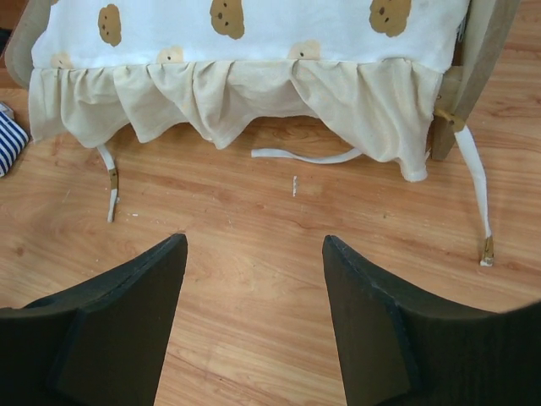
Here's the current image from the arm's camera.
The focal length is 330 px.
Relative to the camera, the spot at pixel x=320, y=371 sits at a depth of 32.8 centimetres.
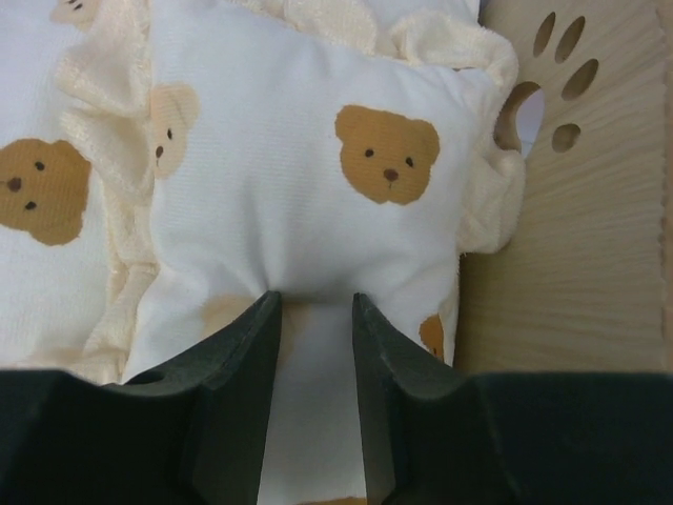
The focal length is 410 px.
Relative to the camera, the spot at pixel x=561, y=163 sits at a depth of 16.6 centimetres.
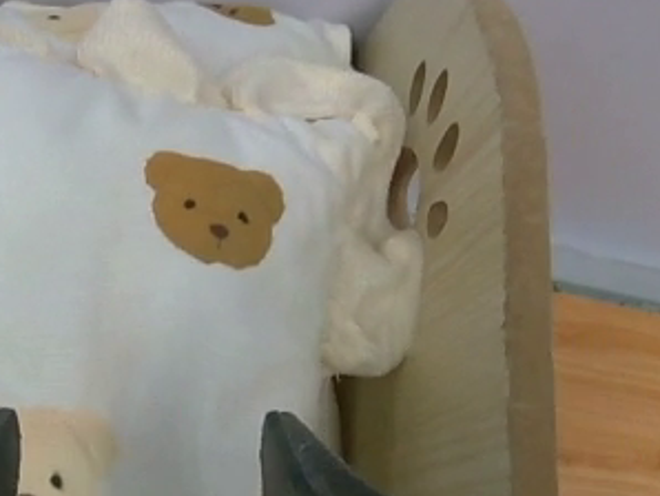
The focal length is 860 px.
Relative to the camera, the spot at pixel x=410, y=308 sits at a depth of 27.9 centimetres.
